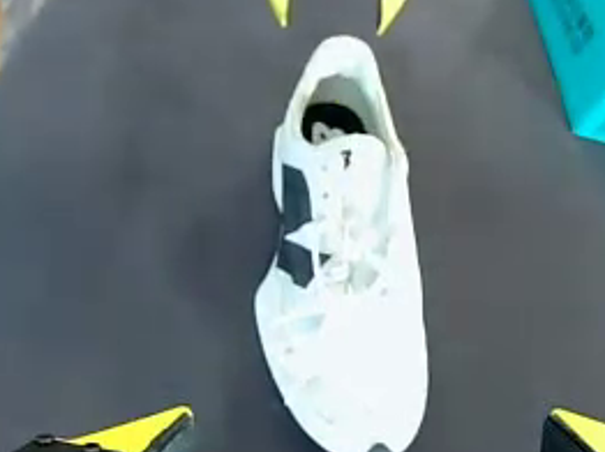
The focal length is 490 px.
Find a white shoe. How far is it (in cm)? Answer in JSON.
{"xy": [352, 264], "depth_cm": 29.0}
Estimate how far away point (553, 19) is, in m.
0.551
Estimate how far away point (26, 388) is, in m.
0.279
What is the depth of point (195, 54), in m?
0.446
